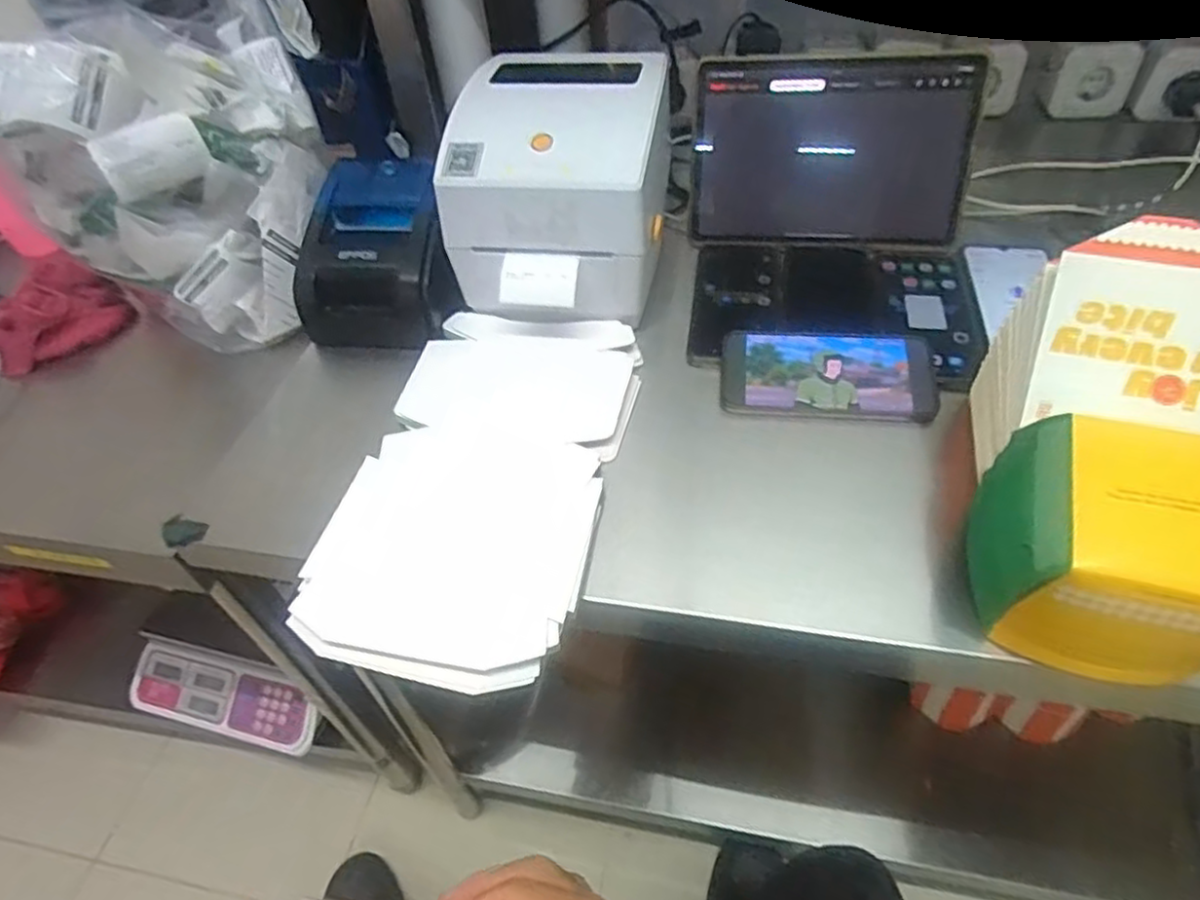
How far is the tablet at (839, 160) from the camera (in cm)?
64.9
